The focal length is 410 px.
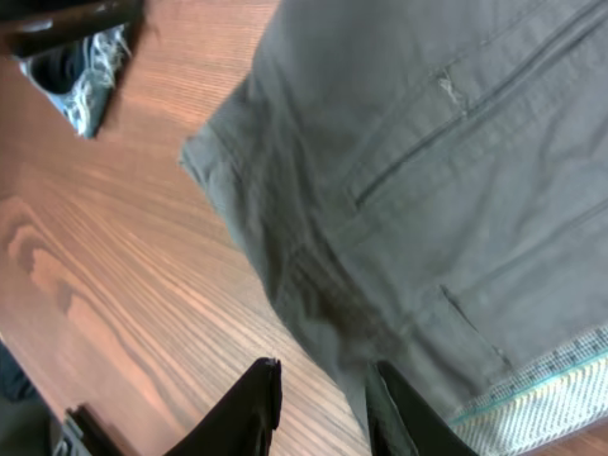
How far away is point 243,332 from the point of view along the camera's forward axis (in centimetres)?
31.9

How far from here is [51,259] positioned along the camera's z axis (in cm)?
54.1

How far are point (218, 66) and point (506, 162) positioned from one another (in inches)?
9.32

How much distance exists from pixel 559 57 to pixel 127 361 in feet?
1.445

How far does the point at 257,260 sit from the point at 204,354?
10.9cm

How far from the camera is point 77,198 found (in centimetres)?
48.8

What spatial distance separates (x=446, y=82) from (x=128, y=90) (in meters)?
0.326

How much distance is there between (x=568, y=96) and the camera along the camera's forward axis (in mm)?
184

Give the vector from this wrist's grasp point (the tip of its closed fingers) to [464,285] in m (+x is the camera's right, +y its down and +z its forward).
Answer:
(0.081, -0.004, 0.120)

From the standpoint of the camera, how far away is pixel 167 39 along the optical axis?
37.5 centimetres

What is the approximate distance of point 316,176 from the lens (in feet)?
0.901

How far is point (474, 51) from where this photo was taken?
0.211 m

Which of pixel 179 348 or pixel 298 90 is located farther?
pixel 179 348

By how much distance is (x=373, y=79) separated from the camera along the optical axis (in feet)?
0.812

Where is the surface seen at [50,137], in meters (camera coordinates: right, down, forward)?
(-0.323, -0.116, 0.535)

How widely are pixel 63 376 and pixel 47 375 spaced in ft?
0.177

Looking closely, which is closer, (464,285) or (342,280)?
(464,285)

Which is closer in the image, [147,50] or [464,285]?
[464,285]

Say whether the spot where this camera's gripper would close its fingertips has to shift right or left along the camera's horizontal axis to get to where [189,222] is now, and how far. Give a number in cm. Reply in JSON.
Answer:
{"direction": "left", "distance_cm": 10.2}

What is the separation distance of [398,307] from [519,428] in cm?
8.5

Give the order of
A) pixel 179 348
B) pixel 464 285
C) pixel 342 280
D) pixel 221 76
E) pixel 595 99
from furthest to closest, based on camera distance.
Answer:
1. pixel 179 348
2. pixel 221 76
3. pixel 342 280
4. pixel 464 285
5. pixel 595 99

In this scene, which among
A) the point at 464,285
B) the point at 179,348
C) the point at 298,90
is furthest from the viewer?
the point at 179,348

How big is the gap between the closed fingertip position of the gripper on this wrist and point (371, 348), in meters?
0.163

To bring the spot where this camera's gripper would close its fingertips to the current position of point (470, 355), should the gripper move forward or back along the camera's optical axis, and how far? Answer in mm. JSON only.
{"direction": "forward", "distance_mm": 119}

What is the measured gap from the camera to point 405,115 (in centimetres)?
23.5

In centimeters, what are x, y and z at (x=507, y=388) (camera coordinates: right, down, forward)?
(10.3, 8.1, 20.2)

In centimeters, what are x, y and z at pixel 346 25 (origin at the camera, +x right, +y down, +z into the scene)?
(2.7, -12.8, 25.9)
